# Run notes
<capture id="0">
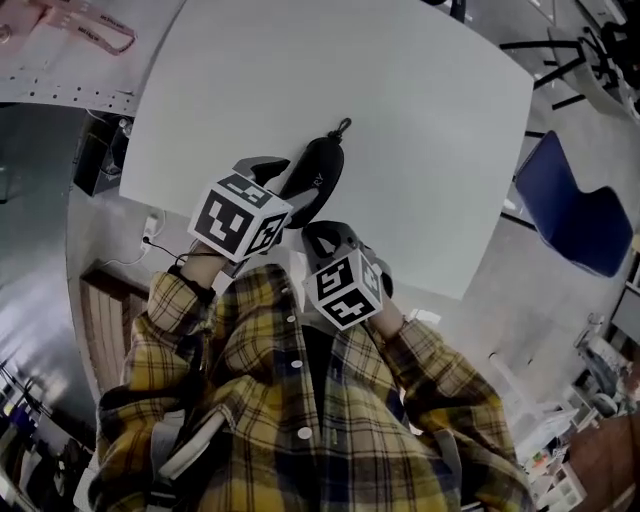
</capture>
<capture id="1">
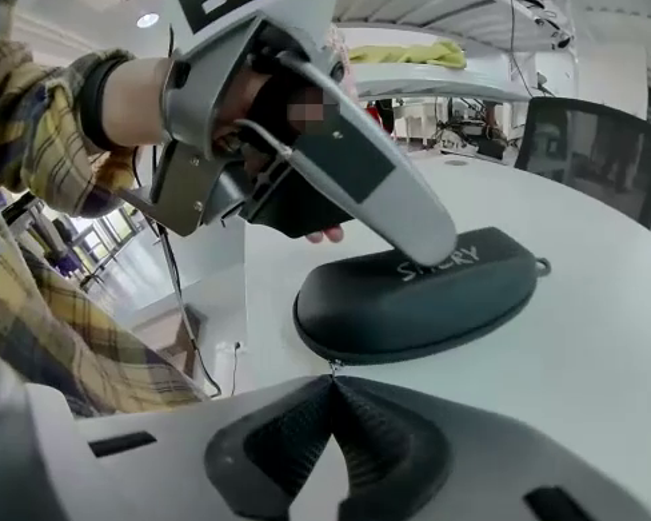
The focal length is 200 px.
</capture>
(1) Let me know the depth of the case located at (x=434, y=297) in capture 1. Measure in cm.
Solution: ~10.7 centimetres
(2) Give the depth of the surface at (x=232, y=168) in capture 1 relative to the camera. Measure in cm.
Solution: ~11.4 centimetres
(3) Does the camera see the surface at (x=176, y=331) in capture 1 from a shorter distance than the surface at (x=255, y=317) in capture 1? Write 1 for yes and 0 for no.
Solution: 0
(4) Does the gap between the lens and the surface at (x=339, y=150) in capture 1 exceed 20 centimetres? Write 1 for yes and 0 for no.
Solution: 0
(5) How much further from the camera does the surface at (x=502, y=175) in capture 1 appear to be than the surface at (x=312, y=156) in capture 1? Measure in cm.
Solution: ~23.6 centimetres
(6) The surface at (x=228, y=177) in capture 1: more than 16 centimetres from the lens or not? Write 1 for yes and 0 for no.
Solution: 0
